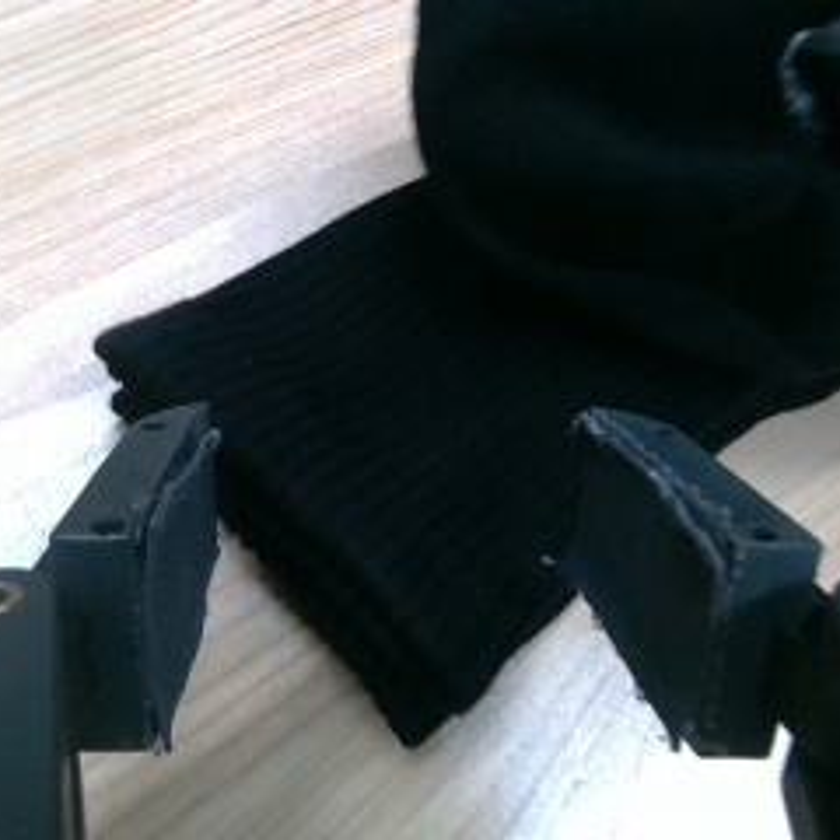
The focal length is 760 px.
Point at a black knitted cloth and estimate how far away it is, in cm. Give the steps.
Location: (645, 260)
Edges: (243, 538), (779, 77)
Size in the image = √((779 - 243)² + (538 - 77)²) = 707 px
Actual size ≈ 9.5 cm
Distance = focal length × actual size / size in the image = 760 × 9.5 / 707 = 10.2 cm
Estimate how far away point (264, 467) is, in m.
0.105
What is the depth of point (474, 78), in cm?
10.7
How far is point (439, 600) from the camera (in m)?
0.101
